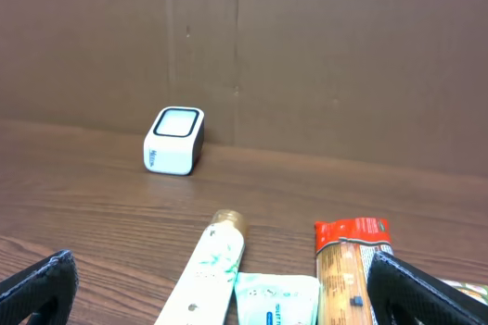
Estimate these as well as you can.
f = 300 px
With respect to the gripper tips, the lateral displacement of the teal packet at x=276, y=297 is 49 millimetres right.
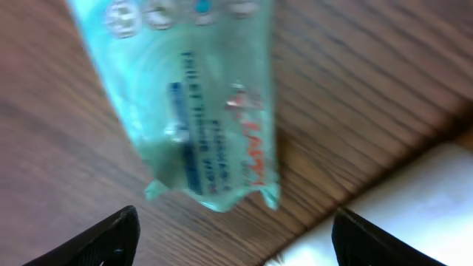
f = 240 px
With respect to the gripper tips, the lateral displacement of the teal packet is 22 millimetres left.
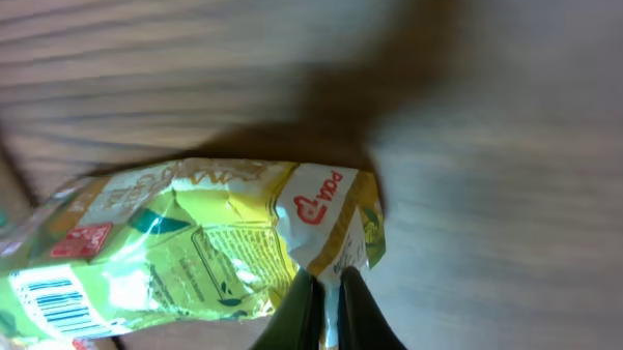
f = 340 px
With respect to the gripper tips, the lateral displacement of the green packet is 48 millimetres left.
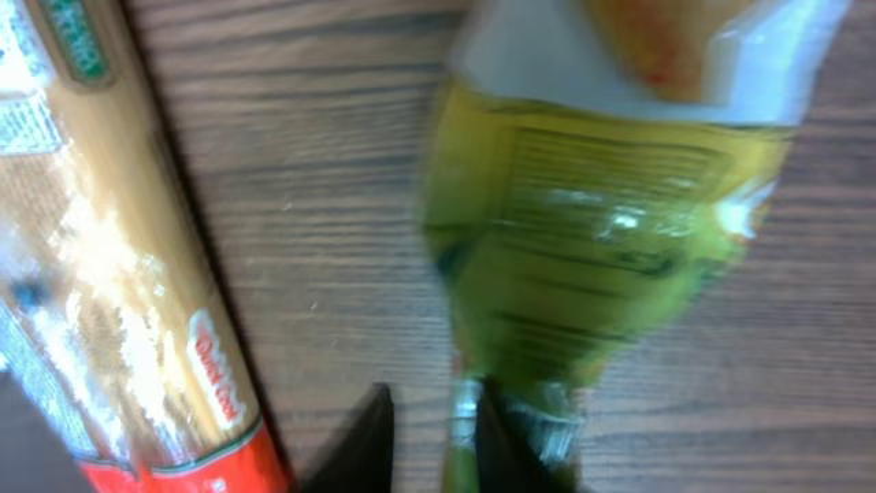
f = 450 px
With respect to the gripper tips, the lateral displacement of the packet at x=624, y=103 is 40 millimetres right.
